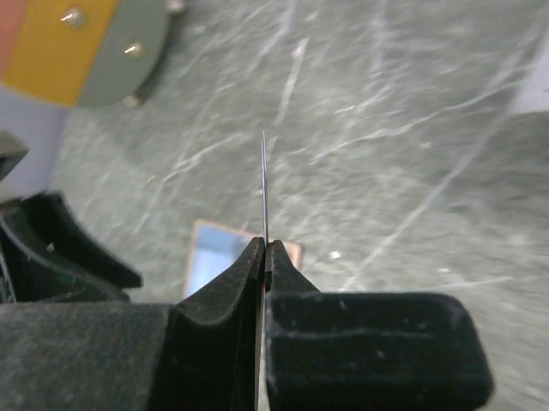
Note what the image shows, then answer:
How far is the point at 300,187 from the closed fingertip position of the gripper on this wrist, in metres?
0.21

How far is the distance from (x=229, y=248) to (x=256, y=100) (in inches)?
7.10

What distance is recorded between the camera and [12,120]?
0.61m

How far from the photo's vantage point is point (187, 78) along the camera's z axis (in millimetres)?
474

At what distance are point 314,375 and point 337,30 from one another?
0.38 m

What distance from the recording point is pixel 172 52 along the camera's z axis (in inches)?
19.56

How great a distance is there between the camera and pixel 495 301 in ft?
0.85

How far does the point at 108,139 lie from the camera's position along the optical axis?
1.883 feet

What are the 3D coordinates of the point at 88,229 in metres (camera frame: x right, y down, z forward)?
(-0.336, 0.045, 0.586)

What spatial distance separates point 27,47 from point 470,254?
0.51 meters

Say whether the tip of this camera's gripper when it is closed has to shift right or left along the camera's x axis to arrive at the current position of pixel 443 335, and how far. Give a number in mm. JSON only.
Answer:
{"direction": "right", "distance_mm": 18}

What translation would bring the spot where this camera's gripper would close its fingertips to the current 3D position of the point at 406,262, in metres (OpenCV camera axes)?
(0.114, 0.036, 0.148)

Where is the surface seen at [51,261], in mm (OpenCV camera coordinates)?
(-186, 47, 270)

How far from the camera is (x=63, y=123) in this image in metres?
0.67

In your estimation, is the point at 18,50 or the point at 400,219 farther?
the point at 18,50

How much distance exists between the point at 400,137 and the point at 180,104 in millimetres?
315

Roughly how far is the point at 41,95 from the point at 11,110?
26.3 cm

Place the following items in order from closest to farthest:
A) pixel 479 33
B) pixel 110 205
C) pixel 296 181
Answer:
pixel 479 33 < pixel 296 181 < pixel 110 205

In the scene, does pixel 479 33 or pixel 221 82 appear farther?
pixel 221 82

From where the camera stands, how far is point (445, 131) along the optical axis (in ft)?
0.94

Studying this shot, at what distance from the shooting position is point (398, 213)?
11.95 inches

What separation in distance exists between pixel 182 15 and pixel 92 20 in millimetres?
133

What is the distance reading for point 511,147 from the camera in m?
0.26

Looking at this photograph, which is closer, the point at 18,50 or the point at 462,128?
the point at 462,128

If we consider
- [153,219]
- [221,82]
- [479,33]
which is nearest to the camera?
[479,33]

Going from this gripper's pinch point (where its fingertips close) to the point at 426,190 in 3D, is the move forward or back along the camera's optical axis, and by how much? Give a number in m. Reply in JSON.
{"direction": "forward", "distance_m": 0.143}

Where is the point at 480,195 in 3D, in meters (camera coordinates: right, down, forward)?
(0.161, -0.006, 0.270)
